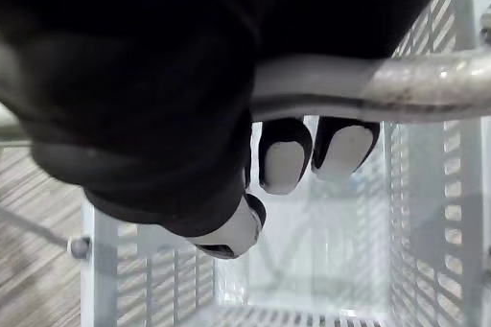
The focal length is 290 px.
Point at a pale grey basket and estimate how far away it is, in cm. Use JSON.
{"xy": [362, 306], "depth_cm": 33.7}
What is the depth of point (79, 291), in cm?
69.6
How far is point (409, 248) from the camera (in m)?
0.262
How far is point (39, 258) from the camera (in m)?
0.772
